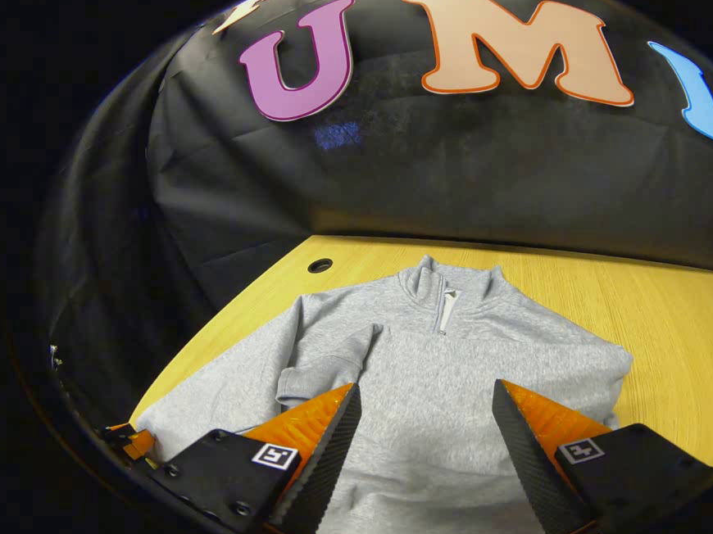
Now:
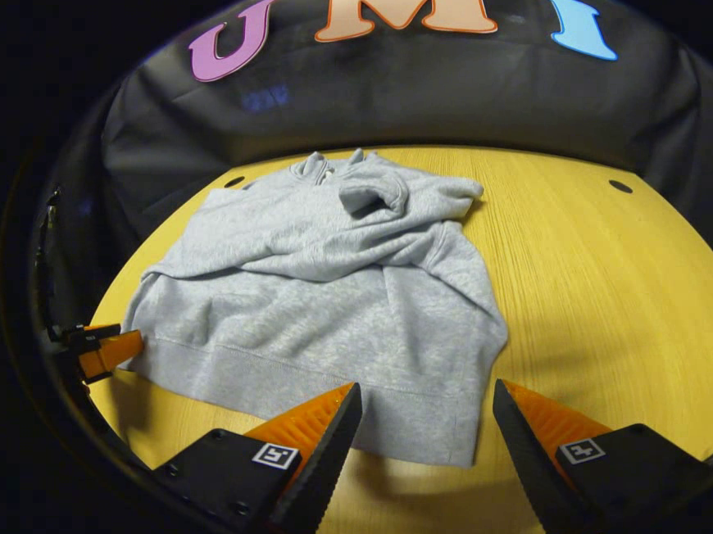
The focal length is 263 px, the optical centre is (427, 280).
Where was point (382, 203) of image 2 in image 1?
hidden
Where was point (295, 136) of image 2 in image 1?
[392, 217]
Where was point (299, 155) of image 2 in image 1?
[396, 240]
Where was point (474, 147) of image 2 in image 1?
[596, 256]
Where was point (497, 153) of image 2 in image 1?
[619, 267]
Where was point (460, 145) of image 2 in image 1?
[582, 251]
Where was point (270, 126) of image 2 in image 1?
[362, 200]
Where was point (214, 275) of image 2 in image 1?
hidden
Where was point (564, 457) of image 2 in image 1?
on the gripper
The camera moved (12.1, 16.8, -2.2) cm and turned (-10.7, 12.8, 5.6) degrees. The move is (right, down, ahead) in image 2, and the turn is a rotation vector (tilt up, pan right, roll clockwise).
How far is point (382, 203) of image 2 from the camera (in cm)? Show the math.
Match in image 1: hidden, so can't triangulate
Estimated depth ≈ 24.0 cm
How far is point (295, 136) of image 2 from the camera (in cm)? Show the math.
Match in image 1: (392, 217)
Lens distortion: too large to triangulate
Estimated depth ≈ 49.3 cm
